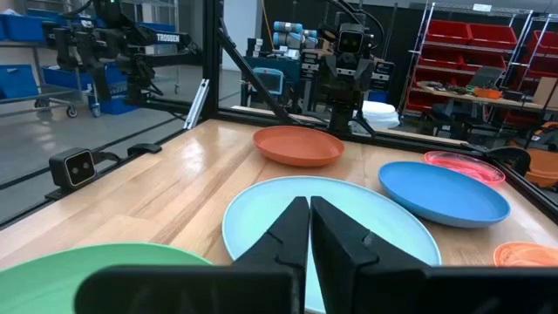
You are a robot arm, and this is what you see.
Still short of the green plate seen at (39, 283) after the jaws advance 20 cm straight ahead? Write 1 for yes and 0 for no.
0
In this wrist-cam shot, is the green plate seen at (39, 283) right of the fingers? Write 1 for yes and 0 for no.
0
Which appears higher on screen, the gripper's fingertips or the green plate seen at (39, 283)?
the gripper's fingertips
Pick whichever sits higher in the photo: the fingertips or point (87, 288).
the fingertips
